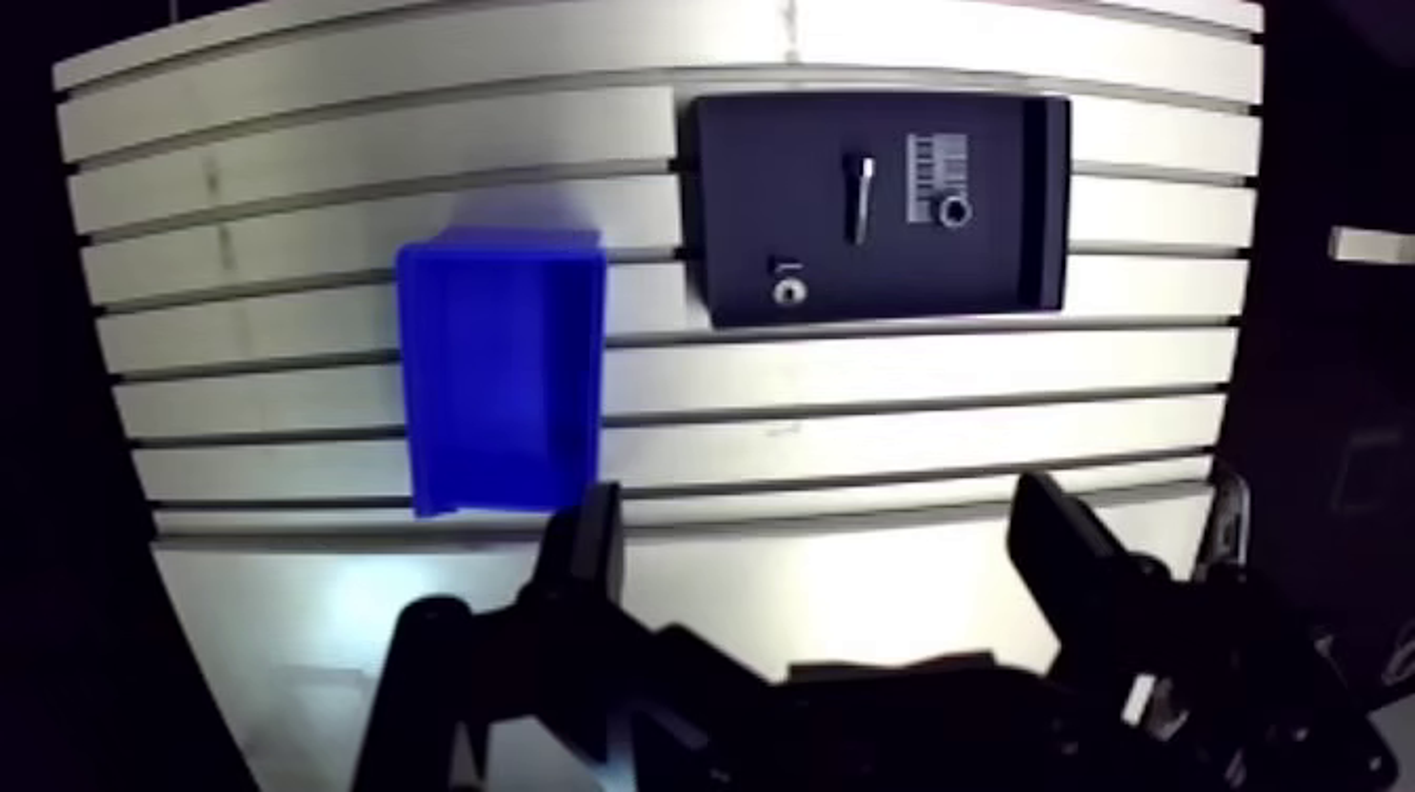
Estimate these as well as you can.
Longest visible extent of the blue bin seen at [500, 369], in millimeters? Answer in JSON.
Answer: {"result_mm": 174}
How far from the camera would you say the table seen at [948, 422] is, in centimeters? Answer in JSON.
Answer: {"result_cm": 49.2}
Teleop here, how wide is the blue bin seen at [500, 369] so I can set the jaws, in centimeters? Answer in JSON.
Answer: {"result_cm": 10.3}
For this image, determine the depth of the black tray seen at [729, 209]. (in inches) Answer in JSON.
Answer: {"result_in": 17.0}
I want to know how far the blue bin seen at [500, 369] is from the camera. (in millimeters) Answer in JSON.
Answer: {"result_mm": 467}
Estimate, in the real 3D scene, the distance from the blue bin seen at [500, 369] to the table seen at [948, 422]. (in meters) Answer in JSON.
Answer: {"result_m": 0.278}
